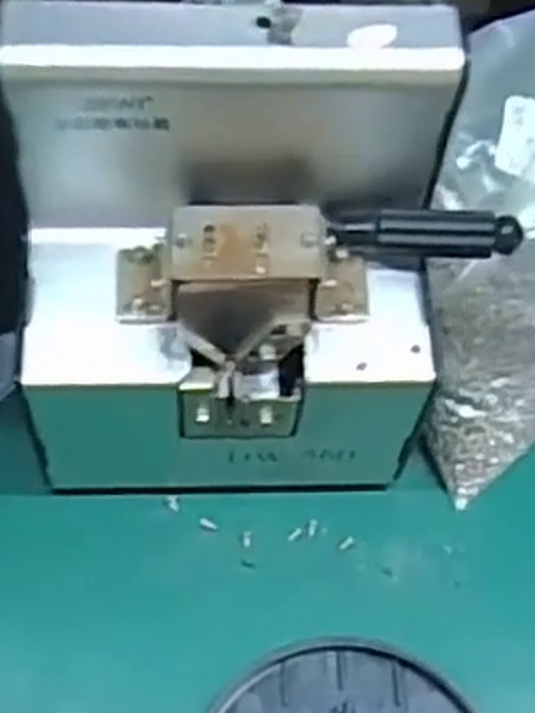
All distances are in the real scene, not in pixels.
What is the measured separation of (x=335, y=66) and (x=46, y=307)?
108 millimetres

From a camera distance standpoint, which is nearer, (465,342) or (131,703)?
(131,703)

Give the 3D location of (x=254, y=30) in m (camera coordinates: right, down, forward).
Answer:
(-0.004, -0.085, 0.294)

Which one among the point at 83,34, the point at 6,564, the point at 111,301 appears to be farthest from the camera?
the point at 6,564

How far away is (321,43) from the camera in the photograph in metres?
0.292

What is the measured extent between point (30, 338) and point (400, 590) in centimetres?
15.3

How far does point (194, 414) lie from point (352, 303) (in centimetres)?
5.9

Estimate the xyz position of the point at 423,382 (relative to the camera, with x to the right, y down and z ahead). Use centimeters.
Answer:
(4.7, 0.8, 32.2)

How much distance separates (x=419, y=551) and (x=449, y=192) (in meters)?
0.127

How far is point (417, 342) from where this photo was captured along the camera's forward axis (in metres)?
0.324

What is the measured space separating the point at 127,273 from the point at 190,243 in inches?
1.13

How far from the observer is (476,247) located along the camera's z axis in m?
0.326

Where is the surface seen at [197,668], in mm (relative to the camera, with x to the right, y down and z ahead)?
(-23, 104, 348)

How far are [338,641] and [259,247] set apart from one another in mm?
139

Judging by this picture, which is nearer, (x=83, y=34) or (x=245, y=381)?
(x=83, y=34)

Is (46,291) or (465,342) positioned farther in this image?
(465,342)

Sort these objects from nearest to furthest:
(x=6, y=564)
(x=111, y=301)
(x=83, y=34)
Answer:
(x=83, y=34) → (x=111, y=301) → (x=6, y=564)

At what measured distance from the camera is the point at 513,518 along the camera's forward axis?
383 mm

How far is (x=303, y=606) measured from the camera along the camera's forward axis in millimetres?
362

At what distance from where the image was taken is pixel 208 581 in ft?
1.196

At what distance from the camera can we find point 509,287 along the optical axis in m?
0.402

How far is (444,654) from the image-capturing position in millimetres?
354

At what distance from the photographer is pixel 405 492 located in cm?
38.5
